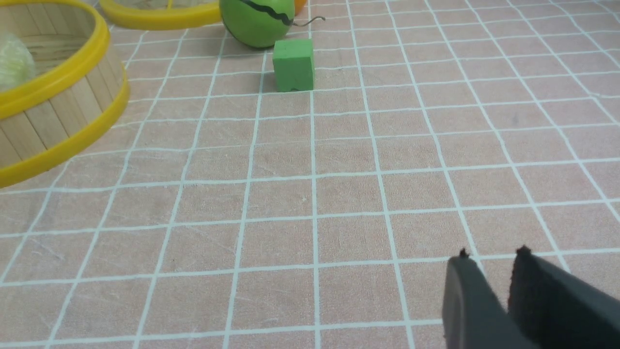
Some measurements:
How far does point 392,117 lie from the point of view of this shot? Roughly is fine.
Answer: Roughly 37 centimetres
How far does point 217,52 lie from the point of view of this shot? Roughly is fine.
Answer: Roughly 47 centimetres
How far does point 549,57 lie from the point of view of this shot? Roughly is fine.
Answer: Roughly 43 centimetres
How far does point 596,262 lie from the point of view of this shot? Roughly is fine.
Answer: Roughly 26 centimetres
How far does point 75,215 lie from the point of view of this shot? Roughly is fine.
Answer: Roughly 31 centimetres
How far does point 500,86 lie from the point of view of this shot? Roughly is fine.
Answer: Roughly 40 centimetres
